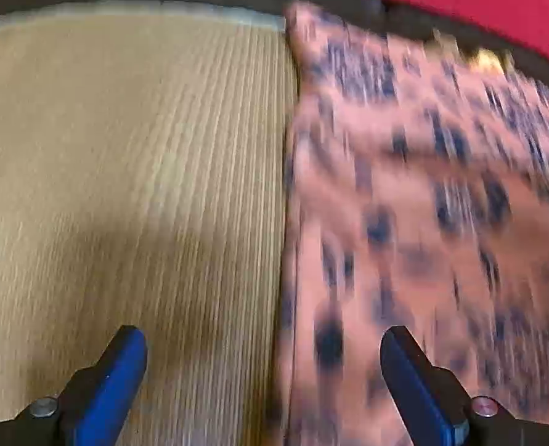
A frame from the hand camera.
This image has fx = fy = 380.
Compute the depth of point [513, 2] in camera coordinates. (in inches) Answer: 16.5 inches.
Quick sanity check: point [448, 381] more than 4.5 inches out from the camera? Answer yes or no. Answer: No.
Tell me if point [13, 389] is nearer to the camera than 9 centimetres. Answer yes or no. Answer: No.
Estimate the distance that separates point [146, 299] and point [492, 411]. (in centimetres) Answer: 19.2 centimetres.
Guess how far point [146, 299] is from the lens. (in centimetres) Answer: 21.4 centimetres.
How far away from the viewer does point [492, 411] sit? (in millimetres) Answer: 71 millimetres.
